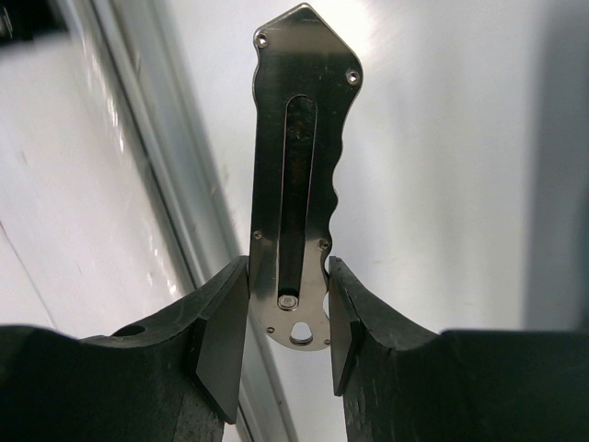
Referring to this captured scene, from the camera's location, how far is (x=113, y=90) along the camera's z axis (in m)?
0.262

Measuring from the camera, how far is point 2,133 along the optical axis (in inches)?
11.12

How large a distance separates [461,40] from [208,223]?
0.745 ft

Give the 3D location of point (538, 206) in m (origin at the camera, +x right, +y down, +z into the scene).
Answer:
(0.176, -0.009, 0.267)

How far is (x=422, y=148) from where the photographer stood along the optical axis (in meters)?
0.260

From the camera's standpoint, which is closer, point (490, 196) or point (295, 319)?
point (295, 319)

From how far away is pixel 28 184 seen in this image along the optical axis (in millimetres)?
293

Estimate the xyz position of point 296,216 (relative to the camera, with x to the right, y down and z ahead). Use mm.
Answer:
(-2, -1, 129)

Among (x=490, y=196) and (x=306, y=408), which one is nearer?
(x=490, y=196)

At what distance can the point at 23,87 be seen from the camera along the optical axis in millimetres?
267

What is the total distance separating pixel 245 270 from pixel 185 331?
58 mm

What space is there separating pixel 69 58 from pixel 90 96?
28mm

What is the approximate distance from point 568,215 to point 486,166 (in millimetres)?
75

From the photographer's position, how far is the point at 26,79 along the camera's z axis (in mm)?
265

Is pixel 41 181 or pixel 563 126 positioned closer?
pixel 563 126

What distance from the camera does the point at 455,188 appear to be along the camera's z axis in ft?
0.879

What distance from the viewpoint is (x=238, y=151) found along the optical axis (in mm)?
274
